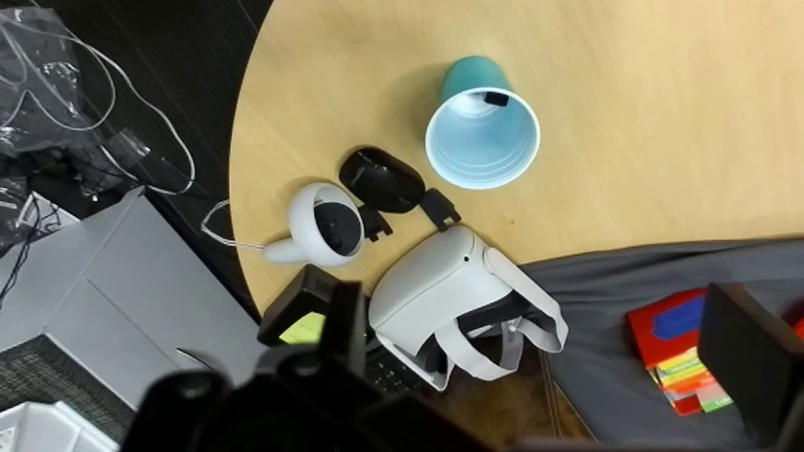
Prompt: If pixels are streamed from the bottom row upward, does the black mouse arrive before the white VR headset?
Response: No.

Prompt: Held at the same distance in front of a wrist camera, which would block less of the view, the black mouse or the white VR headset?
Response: The black mouse.

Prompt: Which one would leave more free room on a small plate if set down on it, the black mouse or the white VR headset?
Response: The black mouse.

